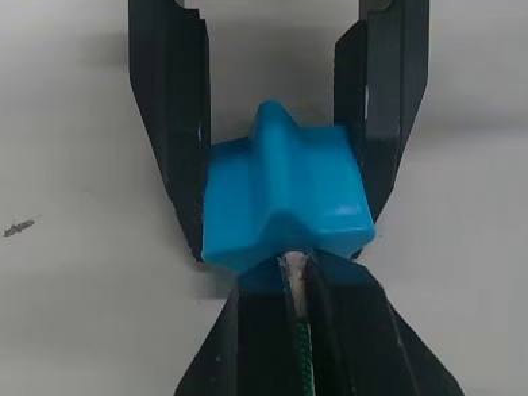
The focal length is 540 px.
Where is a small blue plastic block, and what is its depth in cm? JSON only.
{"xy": [285, 191], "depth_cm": 9.6}
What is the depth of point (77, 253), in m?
0.123
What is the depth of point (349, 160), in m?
0.108
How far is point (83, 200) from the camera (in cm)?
13.1
